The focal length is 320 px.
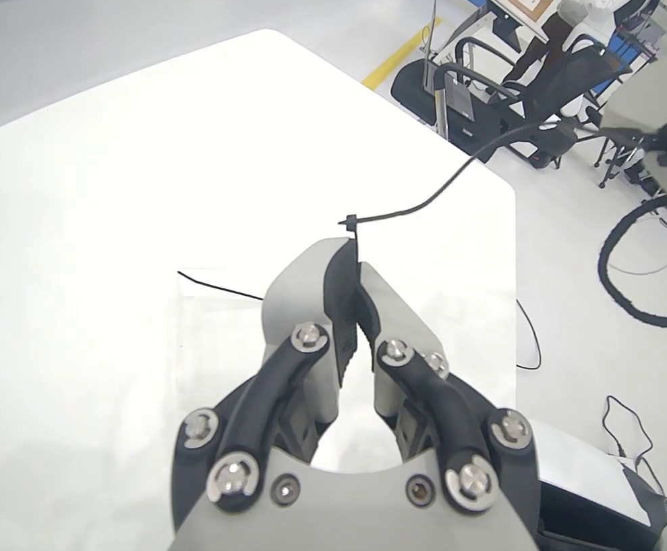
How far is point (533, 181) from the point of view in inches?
89.47

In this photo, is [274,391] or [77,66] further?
[77,66]

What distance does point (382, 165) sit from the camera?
496 mm

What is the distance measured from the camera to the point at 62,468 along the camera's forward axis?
0.192 m

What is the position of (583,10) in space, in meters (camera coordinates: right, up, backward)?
(1.505, 1.605, -1.671)

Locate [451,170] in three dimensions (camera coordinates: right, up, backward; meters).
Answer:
(0.214, 0.191, -0.567)

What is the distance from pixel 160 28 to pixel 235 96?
5.339ft

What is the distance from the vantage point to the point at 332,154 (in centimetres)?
46.1

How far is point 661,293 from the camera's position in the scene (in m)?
2.201

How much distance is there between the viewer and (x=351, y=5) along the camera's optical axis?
2728mm

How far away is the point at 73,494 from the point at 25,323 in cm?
11.7

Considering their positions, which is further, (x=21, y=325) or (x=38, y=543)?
(x=21, y=325)

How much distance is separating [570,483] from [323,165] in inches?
30.83

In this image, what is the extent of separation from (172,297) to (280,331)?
21.2 centimetres

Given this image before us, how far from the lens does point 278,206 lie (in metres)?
0.372

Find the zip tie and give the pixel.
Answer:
[421, 204]

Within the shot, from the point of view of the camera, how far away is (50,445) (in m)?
0.195

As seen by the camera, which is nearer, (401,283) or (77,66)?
(401,283)
